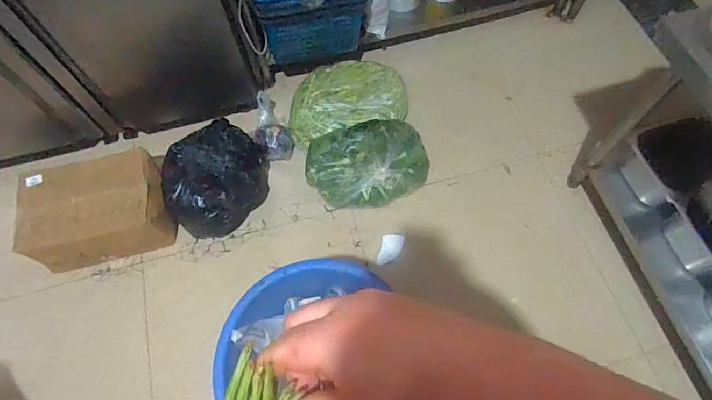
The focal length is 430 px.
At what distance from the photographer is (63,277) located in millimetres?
1516

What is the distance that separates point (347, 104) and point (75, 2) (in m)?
0.933

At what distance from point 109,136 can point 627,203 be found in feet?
6.412

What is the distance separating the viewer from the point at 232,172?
1.476m

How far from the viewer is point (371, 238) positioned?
160.8 cm

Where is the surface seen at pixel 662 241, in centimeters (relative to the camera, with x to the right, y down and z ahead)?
(97.1, 13.2, 133.4)

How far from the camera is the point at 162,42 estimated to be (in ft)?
5.339

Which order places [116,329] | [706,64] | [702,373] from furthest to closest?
[116,329], [702,373], [706,64]

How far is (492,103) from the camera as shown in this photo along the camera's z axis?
1844mm

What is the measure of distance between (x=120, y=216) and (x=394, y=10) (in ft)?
4.308

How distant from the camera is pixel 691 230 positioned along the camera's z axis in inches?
49.31

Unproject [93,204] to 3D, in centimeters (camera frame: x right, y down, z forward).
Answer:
(-88.6, 1.5, 145.6)

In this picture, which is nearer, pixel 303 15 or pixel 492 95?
pixel 303 15

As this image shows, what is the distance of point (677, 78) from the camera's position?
1.045 meters

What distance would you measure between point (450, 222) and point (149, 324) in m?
1.142

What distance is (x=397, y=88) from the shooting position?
164.4 cm

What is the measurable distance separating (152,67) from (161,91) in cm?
10.8

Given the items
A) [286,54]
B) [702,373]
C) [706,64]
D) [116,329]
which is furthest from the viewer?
[286,54]

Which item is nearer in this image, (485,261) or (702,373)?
(702,373)

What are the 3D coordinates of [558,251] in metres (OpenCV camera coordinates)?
(0.752, 0.190, 1.569)

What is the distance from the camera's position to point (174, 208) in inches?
60.24

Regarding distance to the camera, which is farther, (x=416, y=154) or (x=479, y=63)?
(x=479, y=63)

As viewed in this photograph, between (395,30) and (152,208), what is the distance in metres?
1.203
